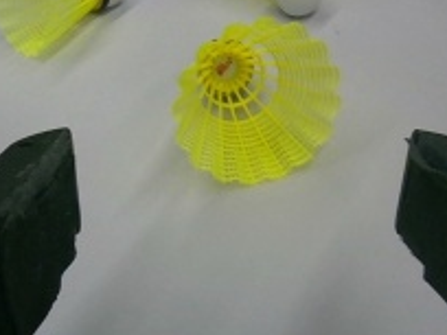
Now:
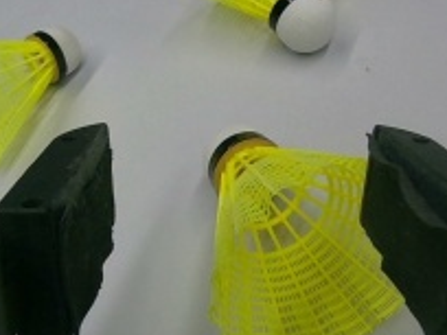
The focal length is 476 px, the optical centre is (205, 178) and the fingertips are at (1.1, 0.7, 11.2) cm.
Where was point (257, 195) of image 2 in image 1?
[226, 81]
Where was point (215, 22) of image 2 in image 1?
out of view
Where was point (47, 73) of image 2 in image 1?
out of view
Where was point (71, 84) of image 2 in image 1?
[108, 15]
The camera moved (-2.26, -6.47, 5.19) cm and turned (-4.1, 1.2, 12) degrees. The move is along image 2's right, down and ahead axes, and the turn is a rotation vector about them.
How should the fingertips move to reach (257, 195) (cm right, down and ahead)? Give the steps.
In image 1: (226, 81)
Lens distortion: small
With the camera's turn undone = (226, 81) rotated by (4.1, -1.2, -12) degrees = (192, 44)
Shift in y = 44 - 195 = -151 px
Pixels from centre = 44 - 178 = -134 px
Depth = (focal length × move down - pixels from centre × move ahead) / shift = (476 × (-6.47) - (-134) × 5.19) / (-151) = (-3079.72 - (-695.46)) / (-151) = -2384.26 / (-151) = 15.8 cm
Right of the camera = (x - centre x) × depth / focal length = (257 - 205) × 15.8 / 476 = 1.7 cm
Down from the camera = (y - centre y) × depth / focal length = (195 - 178) × 15.8 / 476 = 0.6 cm
Offset = (right, down, depth) - fingertips = (1.7, 0.6, 15.8) - (1.1, 0.7, 11.2) = (0.6, -0.1, 4.6) cm
If I closed now, would that point be between the fingertips? no
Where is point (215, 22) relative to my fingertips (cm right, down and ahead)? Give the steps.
In image 1: out of view, so can't triangulate
Depth ≈ 25.6 cm
Right of the camera = (x - centre x) × depth / focal length = (215 - 205) × 25.6 / 476 = 0.5 cm
Down from the camera = (y - centre y) × depth / focal length = (22 - 178) × 25.6 / 476 = -8.4 cm
Offset = (right, down, depth) - fingertips = (0.5, -8.4, 25.6) - (1.1, 0.7, 11.2) = (-0.6, -9.1, 14.4) cm
If I closed now, would that point be between the fingertips? no
